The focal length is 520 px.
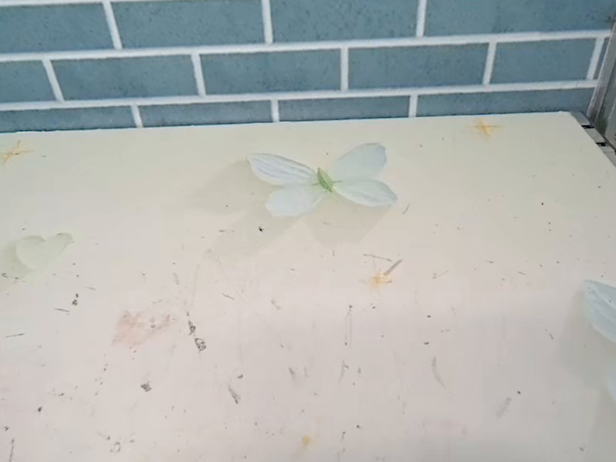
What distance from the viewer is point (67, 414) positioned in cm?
23.7

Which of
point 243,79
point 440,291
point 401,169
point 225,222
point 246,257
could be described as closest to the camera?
point 440,291

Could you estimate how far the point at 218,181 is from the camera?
381 millimetres

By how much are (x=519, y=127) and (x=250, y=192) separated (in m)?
0.225

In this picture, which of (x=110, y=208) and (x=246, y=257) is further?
(x=110, y=208)

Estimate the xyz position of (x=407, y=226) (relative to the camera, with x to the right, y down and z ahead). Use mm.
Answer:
(64, -1, 333)

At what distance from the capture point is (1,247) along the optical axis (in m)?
0.334

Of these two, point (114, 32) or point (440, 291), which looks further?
point (114, 32)

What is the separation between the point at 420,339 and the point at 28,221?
10.44 inches

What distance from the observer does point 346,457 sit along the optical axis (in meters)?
0.215

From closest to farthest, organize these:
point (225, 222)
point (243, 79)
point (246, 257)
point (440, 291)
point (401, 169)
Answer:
point (440, 291) < point (246, 257) < point (225, 222) < point (401, 169) < point (243, 79)

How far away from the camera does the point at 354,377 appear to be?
246mm

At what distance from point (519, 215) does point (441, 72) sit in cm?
17.2

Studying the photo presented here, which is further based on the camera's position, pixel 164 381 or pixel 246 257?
pixel 246 257

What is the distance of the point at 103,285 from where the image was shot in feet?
0.993

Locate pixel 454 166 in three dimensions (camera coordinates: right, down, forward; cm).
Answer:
(10.8, -4.2, 38.3)

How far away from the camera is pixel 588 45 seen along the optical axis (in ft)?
1.452

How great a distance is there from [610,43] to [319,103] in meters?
0.248

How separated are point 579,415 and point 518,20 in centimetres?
32.1

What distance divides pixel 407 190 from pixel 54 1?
31.0 cm

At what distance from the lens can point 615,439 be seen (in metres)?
0.215

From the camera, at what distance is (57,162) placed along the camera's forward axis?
412 mm

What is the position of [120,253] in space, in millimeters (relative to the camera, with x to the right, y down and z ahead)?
(-113, 14, 323)
